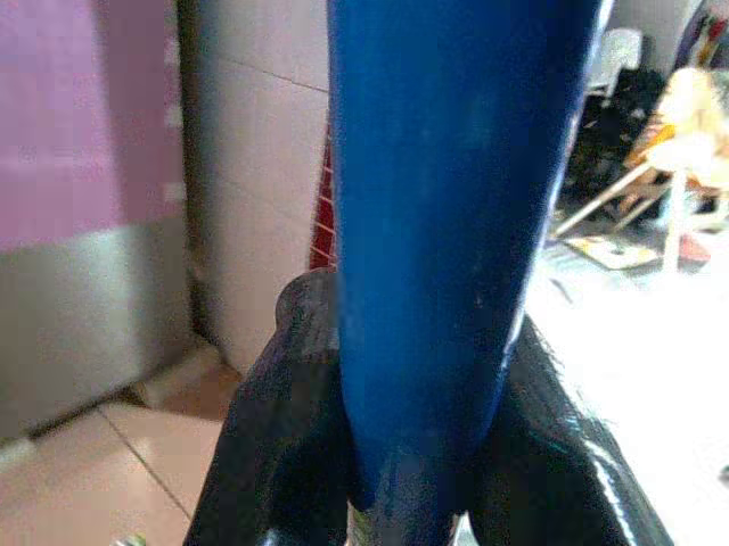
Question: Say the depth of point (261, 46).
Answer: That's 801 millimetres.

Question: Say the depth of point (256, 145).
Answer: That's 871 millimetres.

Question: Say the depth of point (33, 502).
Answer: That's 823 millimetres.

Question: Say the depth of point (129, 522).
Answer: That's 818 millimetres.

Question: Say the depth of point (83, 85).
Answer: That's 682 millimetres.

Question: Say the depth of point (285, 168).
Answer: That's 840 millimetres.

